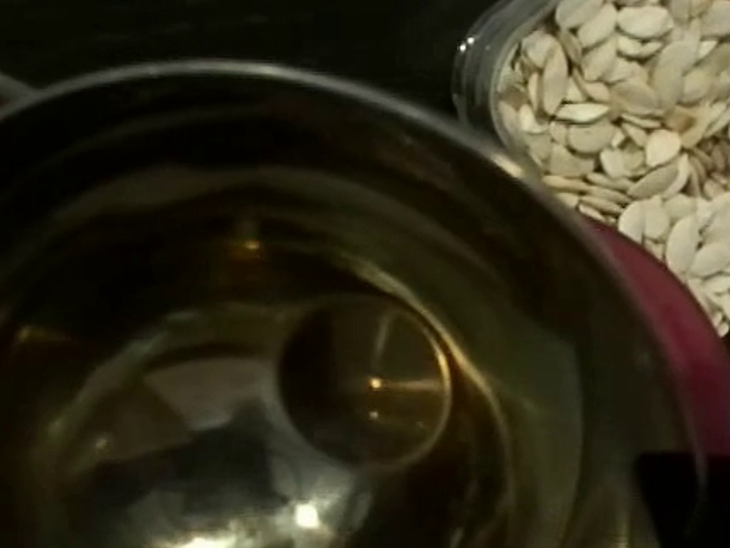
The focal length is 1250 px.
**How far away does pixel x=258, y=159 sit from the point where this was shot? Answer in a sentence.**
From where the picture was taken, pixel x=258, y=159 is about 18.5 cm away.

**Estimate the distance between the camera and pixel x=463, y=253. Answer in a sentence.**
The scene depth at pixel x=463, y=253 is 18.7 cm.

**Determine the distance from pixel x=514, y=355 to pixel x=463, y=253. Answer in a sentence.**
The straight-line distance between pixel x=514, y=355 and pixel x=463, y=253 is 1.8 cm.

**how far pixel x=312, y=470 from pixel x=270, y=156
Answer in a sentence.**
The 3D distance between pixel x=312, y=470 and pixel x=270, y=156 comes to 5.6 cm.

**Give the depth of pixel x=514, y=355 relative to the camera. Answer in a sentence.**
The distance from the camera to pixel x=514, y=355 is 19.2 cm.

**camera to pixel x=270, y=156 distance pls
Answer in a sentence.**
The distance from the camera to pixel x=270, y=156 comes out to 18.4 cm.

**If I drew a straight line from pixel x=647, y=439 to pixel x=585, y=446, how long would it be? Answer in a sentence.**
The Euclidean distance from pixel x=647, y=439 to pixel x=585, y=446 measures 1.4 cm.

